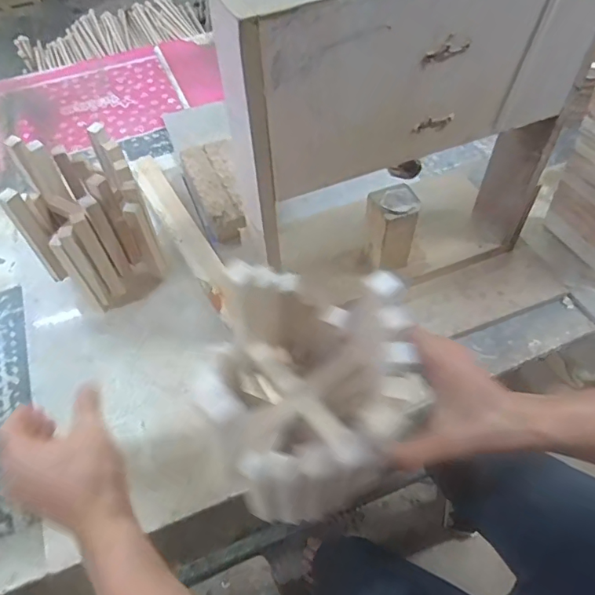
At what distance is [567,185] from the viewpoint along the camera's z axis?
0.715 meters

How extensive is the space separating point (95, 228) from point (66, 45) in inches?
55.11

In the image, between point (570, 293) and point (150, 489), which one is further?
point (570, 293)

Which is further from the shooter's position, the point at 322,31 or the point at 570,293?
the point at 570,293

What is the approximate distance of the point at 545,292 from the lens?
0.701 m

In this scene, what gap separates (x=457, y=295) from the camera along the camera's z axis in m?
0.717

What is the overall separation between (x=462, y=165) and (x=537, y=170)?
283 mm

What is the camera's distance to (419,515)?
1.062 metres

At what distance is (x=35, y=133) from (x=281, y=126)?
788 millimetres

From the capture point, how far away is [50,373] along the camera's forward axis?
653mm

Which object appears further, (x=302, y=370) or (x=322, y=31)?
(x=302, y=370)

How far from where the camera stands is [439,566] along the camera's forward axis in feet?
3.282

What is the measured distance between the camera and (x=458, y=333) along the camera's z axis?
2.182 ft

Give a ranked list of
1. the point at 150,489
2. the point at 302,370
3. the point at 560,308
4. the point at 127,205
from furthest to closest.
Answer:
the point at 560,308 > the point at 127,205 > the point at 150,489 > the point at 302,370

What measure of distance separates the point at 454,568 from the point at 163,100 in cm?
117.5

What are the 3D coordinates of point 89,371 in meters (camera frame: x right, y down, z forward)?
(-0.290, 0.104, 0.655)

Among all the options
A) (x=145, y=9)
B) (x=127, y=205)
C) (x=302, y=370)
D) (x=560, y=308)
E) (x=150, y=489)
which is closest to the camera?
(x=302, y=370)

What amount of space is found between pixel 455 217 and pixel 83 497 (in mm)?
664

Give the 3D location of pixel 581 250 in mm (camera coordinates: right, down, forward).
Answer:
(430, -72, 722)

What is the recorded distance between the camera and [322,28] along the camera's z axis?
368mm

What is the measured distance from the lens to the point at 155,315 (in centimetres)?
71.0

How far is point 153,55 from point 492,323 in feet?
3.352

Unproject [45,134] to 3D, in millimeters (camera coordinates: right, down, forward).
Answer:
(-524, -338, 978)
